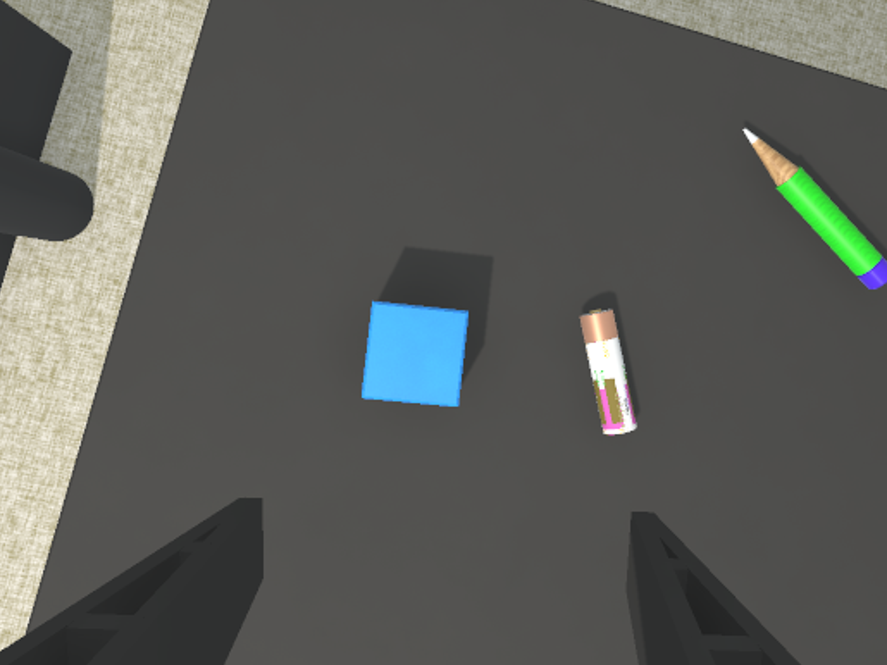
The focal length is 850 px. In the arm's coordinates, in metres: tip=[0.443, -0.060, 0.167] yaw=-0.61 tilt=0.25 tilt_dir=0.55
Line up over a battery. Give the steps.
Battery: at (608, 372)
Going straight down, the gripper lands at: (431, 392)
Offset right in the image ≈ 0.093 m
Offset up in the image ≈ 0.010 m
Image right, in the arm's axes = (cos(yaw), sin(yaw)) = (cos(-0.61), sin(-0.61)) = (0.820, -0.573)
Image up, in the arm's axes = (-sin(yaw), cos(yaw)) = (0.573, 0.820)
Move = offset right × image right + offset up × image up = 0.093 × (0.820, -0.573) + 0.010 × (0.573, 0.820) = (0.082, -0.045) m
Target = tip + move = (0.443, -0.060) + (0.082, -0.045) = (0.525, -0.105) m
Length of the move = √(0.082² + (-0.045)²) = 0.094 m
Lined up to begin with (within 0.02 m)? 0.094 ≥ 0.02, so no
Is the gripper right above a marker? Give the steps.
Marker: at (824, 216)
Going straight down, the gripper lands at: (431, 392)
Offset right in the image ≈ 0.211 m
Offset up in the image ≈ 0.100 m
Image right, in the arm's axes = (cos(yaw), sin(yaw)) = (cos(-0.61), sin(-0.61)) = (0.820, -0.573)
Image up, in the arm's axes = (-sin(yaw), cos(yaw)) = (0.573, 0.820)
Move = offset right × image right + offset up × image up = 0.211 × (0.820, -0.573) + 0.100 × (0.573, 0.820) = (0.230, -0.039) m
Target = tip + move = (0.443, -0.060) + (0.230, -0.039) = (0.673, -0.099) m
Length of the move = √(0.230² + (-0.039)²) = 0.233 m
Lined up (within 0.02 m)? 0.233 ≥ 0.02, so no
